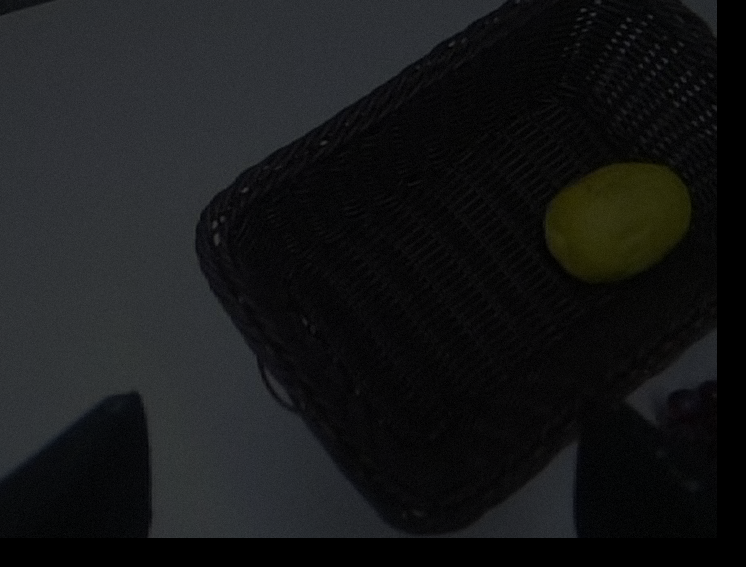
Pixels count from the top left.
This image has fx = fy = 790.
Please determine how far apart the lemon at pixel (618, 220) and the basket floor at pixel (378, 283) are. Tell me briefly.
Estimated: 14.6 centimeters.
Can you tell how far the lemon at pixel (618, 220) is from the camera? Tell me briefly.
Depth: 46.5 centimeters.
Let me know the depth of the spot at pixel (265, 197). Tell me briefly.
It's roughly 42.5 centimeters from the lens.
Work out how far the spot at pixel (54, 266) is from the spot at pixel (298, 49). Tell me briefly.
Approximately 21.1 centimeters.
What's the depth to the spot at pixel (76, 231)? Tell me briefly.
That's 48.9 centimeters.
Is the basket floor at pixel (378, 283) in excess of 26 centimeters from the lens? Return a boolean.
True
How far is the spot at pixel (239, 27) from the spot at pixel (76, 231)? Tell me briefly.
Around 17.3 centimeters, point to point.
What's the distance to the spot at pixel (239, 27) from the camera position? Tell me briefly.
About 53.1 centimeters from the camera.
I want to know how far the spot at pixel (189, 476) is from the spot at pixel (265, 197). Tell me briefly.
Close to 16.8 centimeters.
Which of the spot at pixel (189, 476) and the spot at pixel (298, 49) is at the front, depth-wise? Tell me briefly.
Should be the spot at pixel (189, 476).
